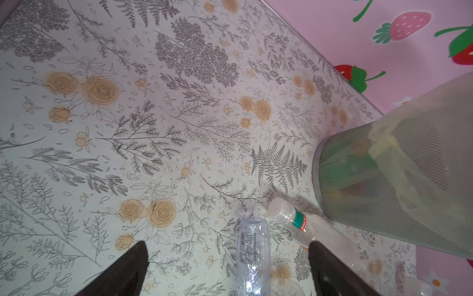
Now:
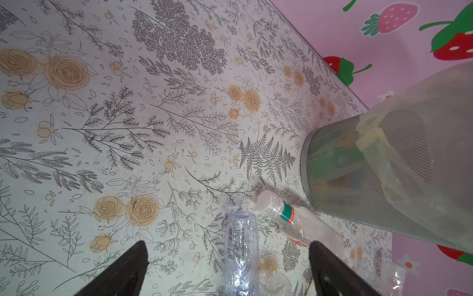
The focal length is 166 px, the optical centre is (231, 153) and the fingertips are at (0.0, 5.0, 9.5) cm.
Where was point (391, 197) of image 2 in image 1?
[406, 205]
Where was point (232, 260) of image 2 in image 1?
[244, 265]
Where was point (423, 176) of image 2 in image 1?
[439, 184]
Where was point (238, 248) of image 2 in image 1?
[250, 252]
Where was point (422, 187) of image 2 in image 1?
[438, 195]
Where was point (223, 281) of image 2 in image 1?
[235, 286]
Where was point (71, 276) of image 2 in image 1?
[99, 271]
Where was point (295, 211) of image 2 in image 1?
[307, 219]
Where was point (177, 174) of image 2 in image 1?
[192, 180]
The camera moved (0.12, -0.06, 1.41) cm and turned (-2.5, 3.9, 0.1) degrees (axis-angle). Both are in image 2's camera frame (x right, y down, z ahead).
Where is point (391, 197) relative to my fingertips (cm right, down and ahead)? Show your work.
Match in image 1: (406, 205)
Lens distortion: small
With the camera's turn undone = (406, 205) rotated by (2.5, -3.9, -0.1) degrees = (382, 194)
Disparity in x = 382 - 391 = -9 px, too small to triangulate
Depth ≈ 22.6 cm
Right of the camera ≈ 21.9 cm
Down from the camera ≈ 5.5 cm
Offset = (right, down, depth) - fingertips = (21.9, 5.5, 22.6) - (0.0, 5.0, 9.5) = (21.9, 0.5, 13.1) cm
Would closing now pinch that exact spot? no
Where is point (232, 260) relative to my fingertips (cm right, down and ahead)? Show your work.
Match in image 1: (244, 265)
Lens distortion: small
With the camera's turn undone = (244, 265) rotated by (2.5, -3.9, -0.1) degrees = (233, 254)
Disparity in y = 254 - 260 = -6 px, too small to triangulate
Depth ≈ 24.2 cm
Right of the camera ≈ 0.2 cm
Down from the camera ≈ 14.6 cm
Offset = (right, down, depth) - fingertips = (0.2, 14.6, 24.2) - (0.0, 5.0, 9.5) = (0.2, 9.6, 14.7) cm
Would closing now pinch that exact spot? no
